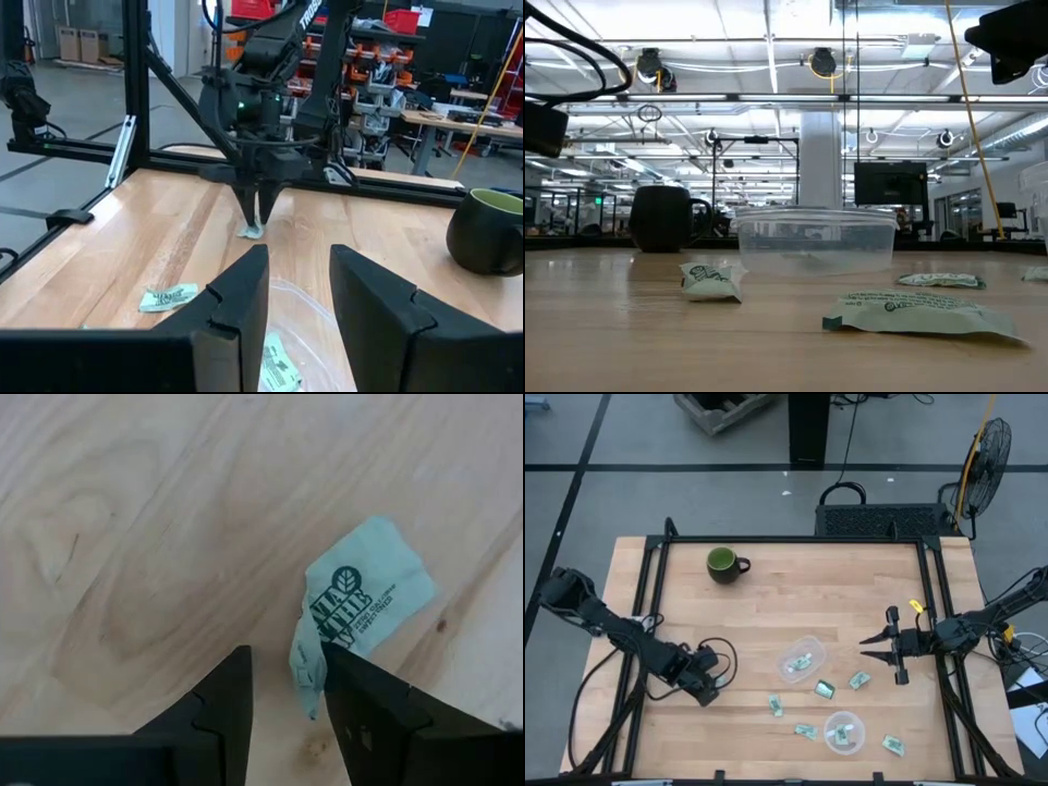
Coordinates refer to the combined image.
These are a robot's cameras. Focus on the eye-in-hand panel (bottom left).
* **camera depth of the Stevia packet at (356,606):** 10.8 cm
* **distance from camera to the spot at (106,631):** 10.3 cm
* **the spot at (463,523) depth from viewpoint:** 10.9 cm
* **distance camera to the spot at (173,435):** 9.9 cm
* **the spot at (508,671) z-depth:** 11.6 cm
